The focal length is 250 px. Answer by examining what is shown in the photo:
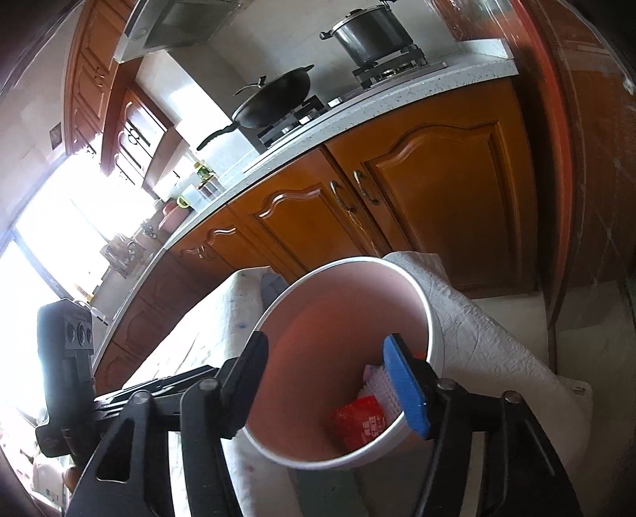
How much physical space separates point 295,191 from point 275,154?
0.398 ft

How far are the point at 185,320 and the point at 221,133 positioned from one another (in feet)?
2.238

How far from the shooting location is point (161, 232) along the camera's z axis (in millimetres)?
1652

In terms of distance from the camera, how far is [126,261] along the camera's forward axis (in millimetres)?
1395

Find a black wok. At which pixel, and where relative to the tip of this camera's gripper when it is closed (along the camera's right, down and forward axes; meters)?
[274, 97], offset (-0.156, -0.598, 0.499)

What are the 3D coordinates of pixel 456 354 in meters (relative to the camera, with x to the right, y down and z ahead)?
(0.204, 0.124, 0.321)

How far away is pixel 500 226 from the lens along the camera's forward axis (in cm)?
49.2

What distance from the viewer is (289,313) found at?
0.285m

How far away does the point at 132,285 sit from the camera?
143.8cm

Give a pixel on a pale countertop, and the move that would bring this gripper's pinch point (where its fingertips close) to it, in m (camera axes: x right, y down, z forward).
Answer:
(381, 103), offset (0.108, -0.351, 0.239)

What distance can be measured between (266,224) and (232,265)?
0.450 metres

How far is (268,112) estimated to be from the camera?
681mm

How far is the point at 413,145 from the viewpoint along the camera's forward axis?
17.24 inches

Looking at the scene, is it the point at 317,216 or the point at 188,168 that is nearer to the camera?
the point at 317,216

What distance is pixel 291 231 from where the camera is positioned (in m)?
0.803

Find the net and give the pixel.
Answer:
(378, 383)

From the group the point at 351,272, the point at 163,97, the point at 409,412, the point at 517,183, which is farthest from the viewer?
the point at 163,97

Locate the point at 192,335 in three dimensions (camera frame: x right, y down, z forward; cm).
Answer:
(-24.8, 11.8, 40.9)

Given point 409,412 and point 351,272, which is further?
point 351,272

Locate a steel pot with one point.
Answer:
(369, 34)

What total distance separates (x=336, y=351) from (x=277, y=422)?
0.129 meters
